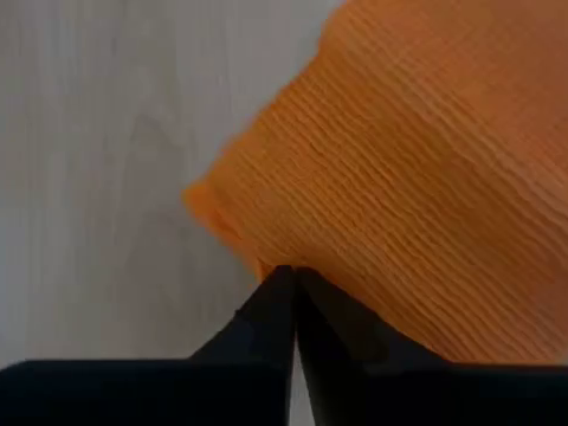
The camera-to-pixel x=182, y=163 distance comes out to 11.1 cm.
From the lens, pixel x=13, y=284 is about 12.3 cm away.
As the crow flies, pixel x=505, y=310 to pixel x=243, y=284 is 6.5 cm.
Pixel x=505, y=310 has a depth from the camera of 9.3 cm.
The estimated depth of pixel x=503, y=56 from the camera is 9.4 cm.
